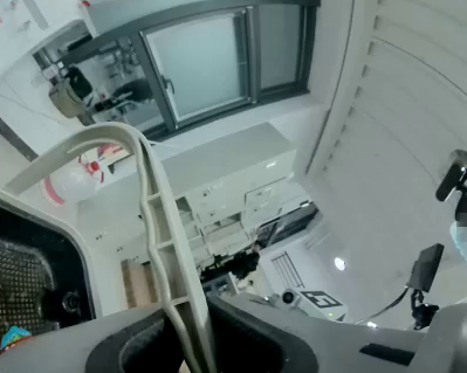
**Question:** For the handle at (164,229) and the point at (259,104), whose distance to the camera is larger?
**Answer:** The point at (259,104) is more distant.

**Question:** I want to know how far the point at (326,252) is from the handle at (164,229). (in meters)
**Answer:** They're about 5.177 meters apart.

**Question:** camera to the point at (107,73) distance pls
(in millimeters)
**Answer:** Estimated at 1065 millimeters.

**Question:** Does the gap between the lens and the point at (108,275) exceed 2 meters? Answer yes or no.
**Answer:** No

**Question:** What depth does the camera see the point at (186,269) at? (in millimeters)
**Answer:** Looks like 77 millimeters.

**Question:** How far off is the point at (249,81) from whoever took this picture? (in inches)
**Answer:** Maybe 57.7 inches.

